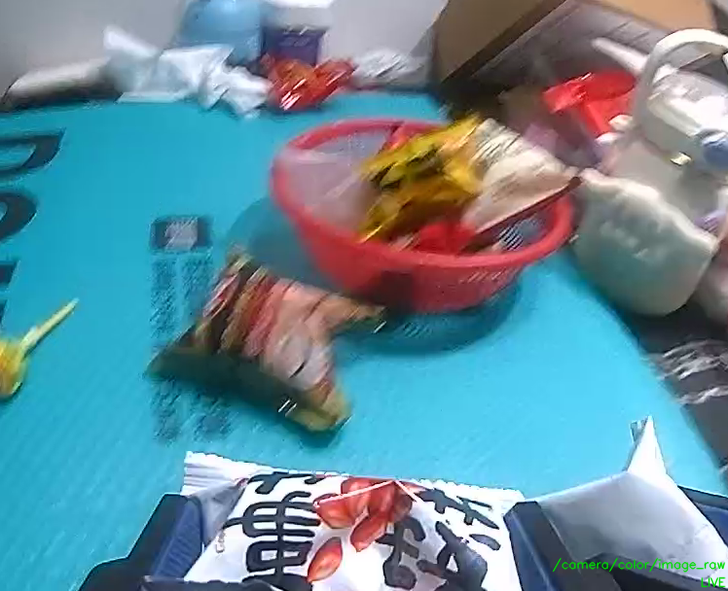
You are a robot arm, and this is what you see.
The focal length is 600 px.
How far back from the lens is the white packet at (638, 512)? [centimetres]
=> 13.3 centimetres.
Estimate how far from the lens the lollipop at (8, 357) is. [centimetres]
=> Roughly 24.4 centimetres.
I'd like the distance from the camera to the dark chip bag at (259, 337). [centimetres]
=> It's about 25.8 centimetres away.
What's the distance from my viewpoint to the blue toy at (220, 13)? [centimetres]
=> I'd estimate 53.1 centimetres.
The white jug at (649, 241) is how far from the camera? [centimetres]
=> It's 33.6 centimetres away.
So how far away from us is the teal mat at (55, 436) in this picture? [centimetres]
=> Close to 24.0 centimetres.
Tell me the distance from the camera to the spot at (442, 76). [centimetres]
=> Roughly 65.8 centimetres from the viewpoint.
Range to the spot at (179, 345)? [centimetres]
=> Its depth is about 26.7 centimetres.
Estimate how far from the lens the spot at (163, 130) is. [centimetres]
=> The spot at (163, 130) sits about 48.5 centimetres away.
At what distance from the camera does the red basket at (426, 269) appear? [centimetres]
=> About 28.7 centimetres.
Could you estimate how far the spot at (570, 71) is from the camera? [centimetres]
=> Approximately 57.2 centimetres.
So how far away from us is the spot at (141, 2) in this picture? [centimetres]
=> I'd say 55.3 centimetres.
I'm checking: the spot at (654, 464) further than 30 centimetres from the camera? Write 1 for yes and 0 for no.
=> 0
